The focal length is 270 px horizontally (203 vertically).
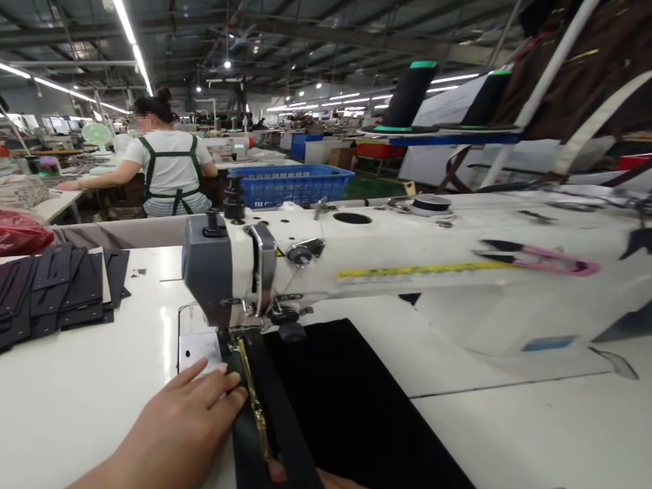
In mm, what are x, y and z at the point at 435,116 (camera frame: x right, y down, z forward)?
(216, -360, 675)

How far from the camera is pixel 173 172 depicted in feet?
3.91

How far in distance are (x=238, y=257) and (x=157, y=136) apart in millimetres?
1320

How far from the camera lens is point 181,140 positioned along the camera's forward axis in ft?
3.80

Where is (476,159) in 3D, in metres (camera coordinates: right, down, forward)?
(1.670, -1.376, 4.068)

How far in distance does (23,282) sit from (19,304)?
73mm

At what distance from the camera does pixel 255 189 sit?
4.937 feet

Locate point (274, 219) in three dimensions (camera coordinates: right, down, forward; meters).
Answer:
(-0.040, -0.027, 0.226)

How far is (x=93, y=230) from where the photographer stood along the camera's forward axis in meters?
0.69

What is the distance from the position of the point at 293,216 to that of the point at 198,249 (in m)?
0.09

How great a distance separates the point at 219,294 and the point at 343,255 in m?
0.10

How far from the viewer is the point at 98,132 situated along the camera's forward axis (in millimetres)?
2442

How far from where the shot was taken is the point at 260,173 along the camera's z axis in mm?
1868

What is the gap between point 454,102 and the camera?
67.6 cm

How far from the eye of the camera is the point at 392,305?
0.47 m

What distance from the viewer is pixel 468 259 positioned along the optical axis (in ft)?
0.91

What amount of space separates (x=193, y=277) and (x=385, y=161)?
18.805 feet
